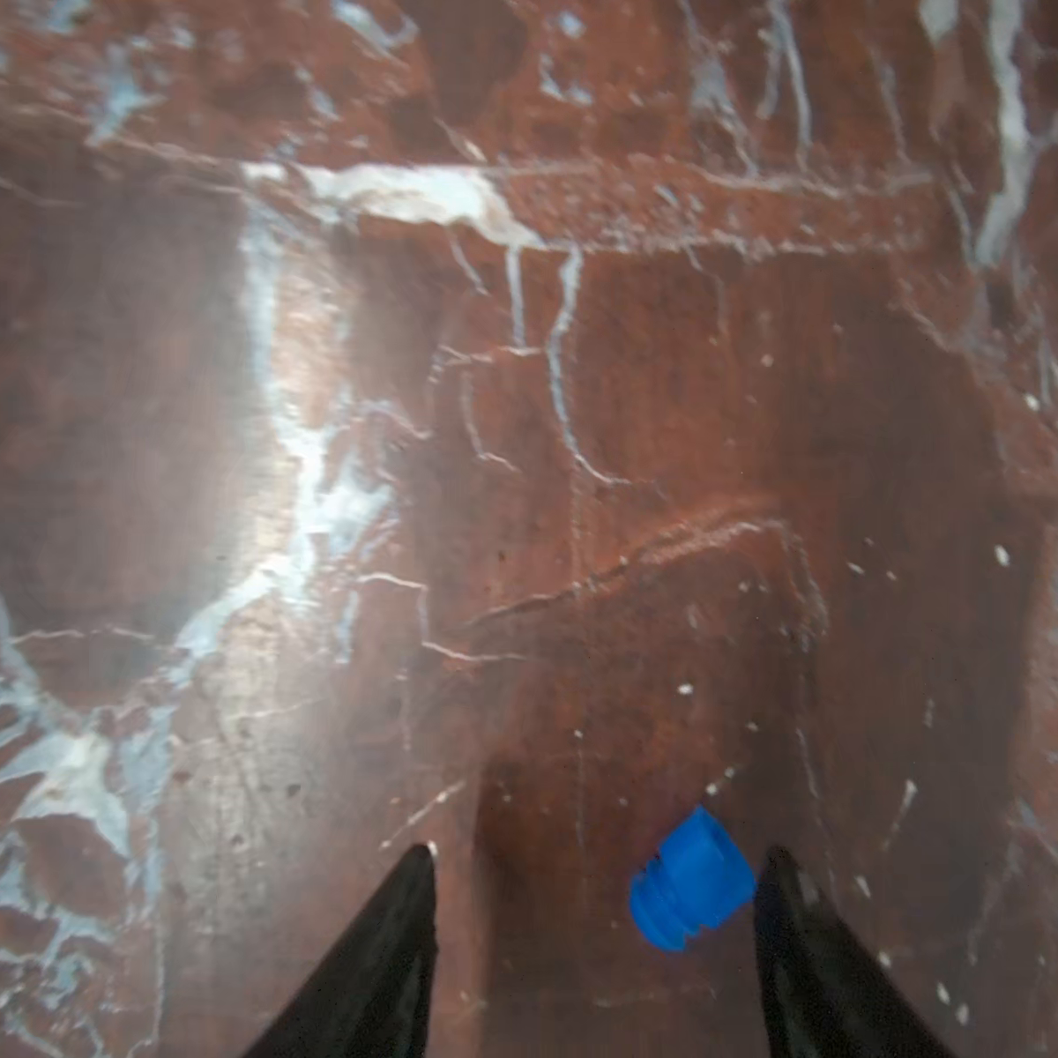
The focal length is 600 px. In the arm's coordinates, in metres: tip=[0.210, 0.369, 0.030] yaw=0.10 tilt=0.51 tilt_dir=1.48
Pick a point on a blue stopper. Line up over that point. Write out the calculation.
Blue stopper: pixel (696, 883)
Spot straight below the gripper: (584, 818)
Offset right in the picture ≈ 0.019 m
Offset up in the picture ≈ -0.007 m
Picture right, in the arm's axes = (cos(yaw), sin(yaw)) = (cos(0.10), sin(0.10)) = (0.995, 0.100)
Picture up, in the arm's axes = (-sin(yaw), cos(yaw)) = (-0.100, 0.995)
Move = offset right * picture right + offset up * picture up = 0.019 * (0.995, 0.100) + (-0.007) * (-0.100, 0.995) = (0.020, -0.005) m
New position = tip + move = (0.210, 0.369) + (0.020, -0.005) = (0.230, 0.364) m
Distance to move = sqrt(0.020^2 + (-0.005)^2) = 0.021 m
Already lined up (within 0.02 m)? 0.021 >= 0.02, so no
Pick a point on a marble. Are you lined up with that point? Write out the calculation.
Marble: pixel (490, 428)
Spot straight below the gripper: (584, 818)
Offset right in the picture ≈ -0.018 m
Offset up in the picture ≈ 0.070 m
Picture right, in the arm's axes = (cos(yaw), sin(yaw)) = (cos(0.10), sin(0.10)) = (0.995, 0.100)
Picture up, in the arm's axes = (-sin(yaw), cos(yaw)) = (-0.100, 0.995)
Move = offset right * picture right + offset up * picture up = -0.018 * (0.995, 0.100) + 0.070 * (-0.100, 0.995) = (-0.025, 0.068) m
New position = tip + move = (0.210, 0.369) + (-0.025, 0.068) = (0.185, 0.437) m
Distance to move = sqrt((-0.025)^2 + 0.068^2) = 0.072 m
Lined up (within 0.02 m)? 0.072 >= 0.02, so no
